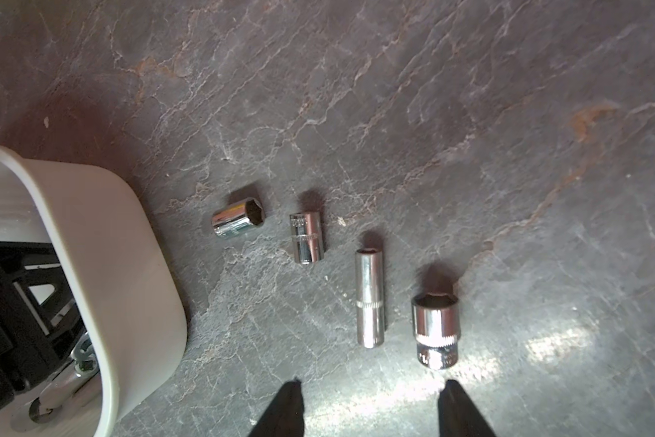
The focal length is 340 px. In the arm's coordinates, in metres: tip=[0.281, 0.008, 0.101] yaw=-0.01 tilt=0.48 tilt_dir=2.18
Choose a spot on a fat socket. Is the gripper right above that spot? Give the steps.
Fat socket: pixel (435, 330)
Spot straight below the gripper: (411, 309)
Gap right in the image ≈ 0.012 m
Gap up in the image ≈ -0.007 m
Image right, in the arm's axes = (cos(yaw), sin(yaw)) = (cos(-0.01), sin(-0.01)) = (1.000, -0.010)
Image up, in the arm's axes = (-sin(yaw), cos(yaw)) = (0.010, 1.000)
Move = gap right × image right + gap up × image up = 0.012 × (1.000, -0.010) + (-0.007) × (0.010, 1.000) = (0.012, -0.007) m
Goal = tip + move = (0.281, 0.008) + (0.012, -0.007) = (0.293, 0.001) m
Length of the move = √(0.012² + (-0.007)²) = 0.014 m
Lined up (within 0.02 m)? 0.014 < 0.02, so yes
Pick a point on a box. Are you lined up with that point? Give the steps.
Box: pixel (127, 250)
Spot straight below the gripper: (411, 309)
Gap right in the image ≈ -0.163 m
Gap up in the image ≈ 0.020 m
Image right, in the arm's axes = (cos(yaw), sin(yaw)) = (cos(-0.01), sin(-0.01)) = (1.000, -0.010)
Image up, in the arm's axes = (-sin(yaw), cos(yaw)) = (0.010, 1.000)
Move = gap right × image right + gap up × image up = -0.163 × (1.000, -0.010) + 0.020 × (0.010, 1.000) = (-0.163, 0.022) m
Goal = tip + move = (0.281, 0.008) + (-0.163, 0.022) = (0.118, 0.030) m
Length of the move = √((-0.163)² + 0.022²) = 0.164 m
Lined up (within 0.02 m)? 0.164 ≥ 0.02, so no
